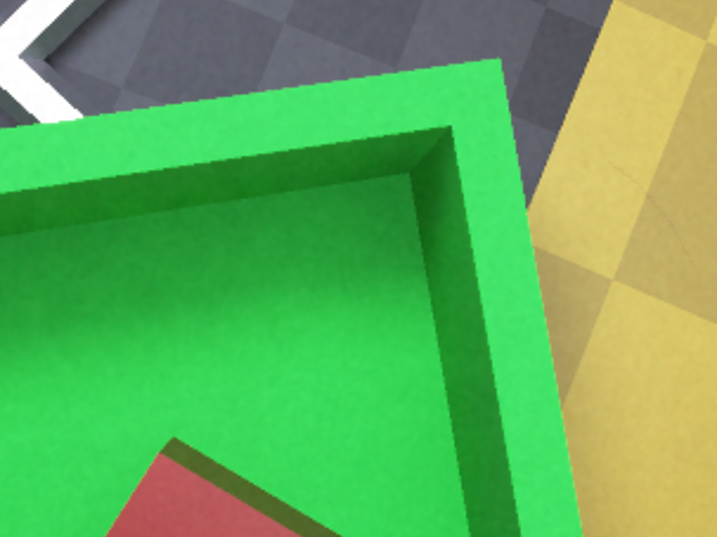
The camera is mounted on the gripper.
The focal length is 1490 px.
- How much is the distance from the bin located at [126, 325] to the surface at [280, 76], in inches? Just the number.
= 1.7
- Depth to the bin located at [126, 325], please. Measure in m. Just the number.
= 0.228
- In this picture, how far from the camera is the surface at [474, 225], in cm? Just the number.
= 17.8
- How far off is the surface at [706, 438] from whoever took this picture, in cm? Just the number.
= 23.5
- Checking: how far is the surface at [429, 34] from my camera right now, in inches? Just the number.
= 9.3
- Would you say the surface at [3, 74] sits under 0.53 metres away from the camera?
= yes
